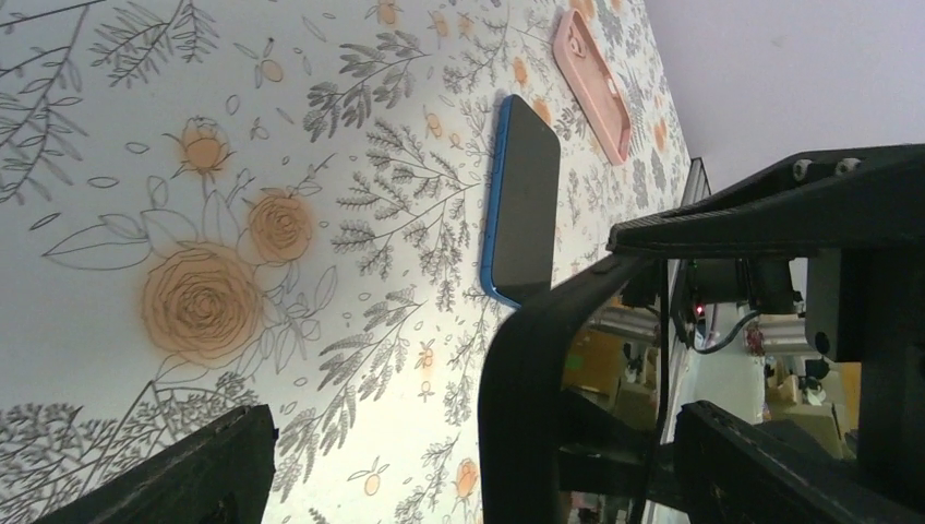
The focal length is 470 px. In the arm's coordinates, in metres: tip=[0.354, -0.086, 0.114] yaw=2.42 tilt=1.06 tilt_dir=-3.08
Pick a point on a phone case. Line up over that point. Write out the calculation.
Phone case: pixel (579, 59)
Spot straight below the gripper: (229, 407)
Gap right in the picture ≈ 0.300 m
Gap up in the picture ≈ 0.300 m
Picture right, in the arm's axes = (cos(yaw), sin(yaw)) = (cos(2.42), sin(2.42)) = (-0.751, 0.661)
Picture up, in the arm's axes = (-sin(yaw), cos(yaw)) = (-0.661, -0.751)
Move = gap right × picture right + gap up × picture up = 0.300 × (-0.751, 0.661) + 0.300 × (-0.661, -0.751) = (-0.424, -0.027) m
Goal = tip + move = (0.354, -0.086) + (-0.424, -0.027) = (-0.070, -0.113) m
Length of the move = √((-0.424)² + (-0.027)²) = 0.425 m
Lined up to begin with (within 0.02 m)? 0.425 ≥ 0.02, so no
